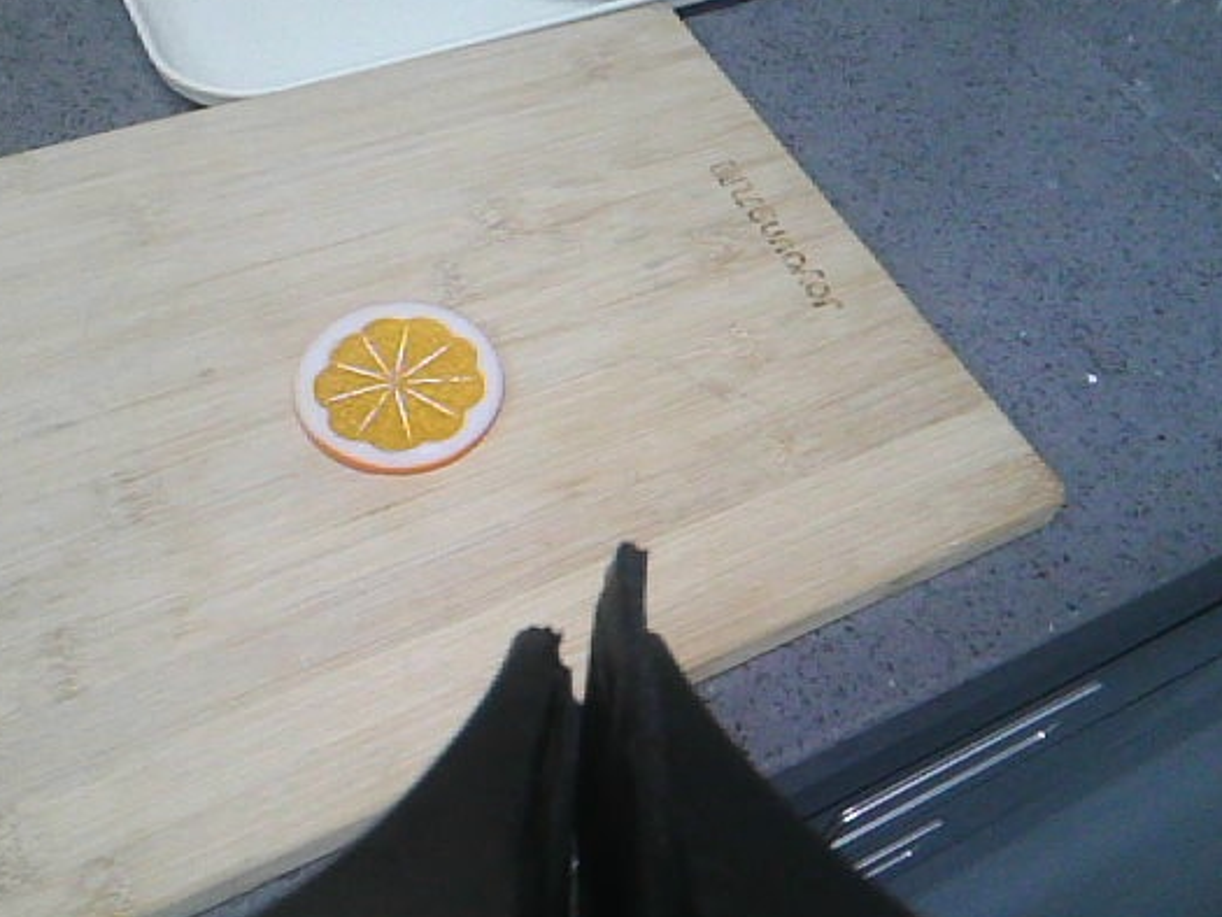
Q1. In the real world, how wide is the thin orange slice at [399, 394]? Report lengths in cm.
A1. 5.6 cm

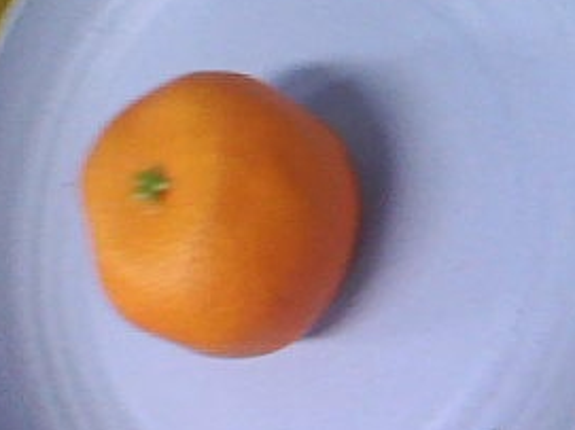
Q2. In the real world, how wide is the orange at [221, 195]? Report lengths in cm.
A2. 6.9 cm

